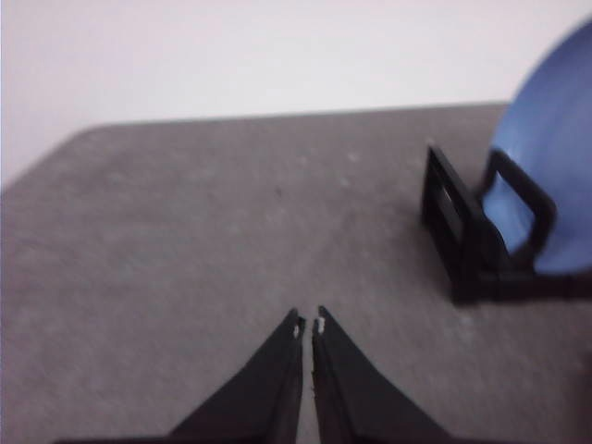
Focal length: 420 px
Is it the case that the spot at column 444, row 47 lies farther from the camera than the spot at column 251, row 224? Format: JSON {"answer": true}
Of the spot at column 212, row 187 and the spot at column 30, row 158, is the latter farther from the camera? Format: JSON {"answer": true}
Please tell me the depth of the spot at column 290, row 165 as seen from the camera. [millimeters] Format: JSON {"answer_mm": 539}
